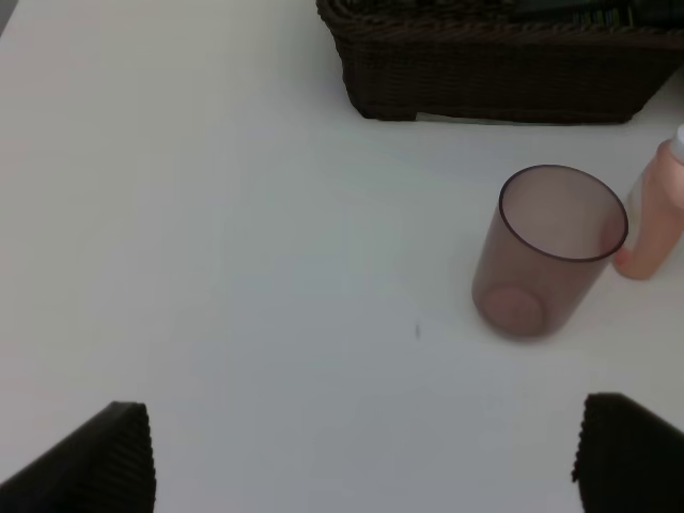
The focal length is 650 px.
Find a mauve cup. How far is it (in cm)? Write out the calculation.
Position in the image: (559, 223)
Edges: (486, 320), (590, 176)
Span in pixels = √((590 - 486)² + (320 - 176)²) = 178 px
True span ≈ 11.3 cm
Distance = focal length · true span / span in pixels = 650 · 11.3 / 178 = 41.3 cm
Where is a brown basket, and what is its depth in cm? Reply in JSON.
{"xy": [442, 58], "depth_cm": 48.6}
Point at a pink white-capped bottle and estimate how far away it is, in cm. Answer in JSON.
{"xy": [654, 203], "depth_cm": 42.5}
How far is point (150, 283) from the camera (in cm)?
45.2
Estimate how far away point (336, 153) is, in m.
0.54
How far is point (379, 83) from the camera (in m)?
0.52
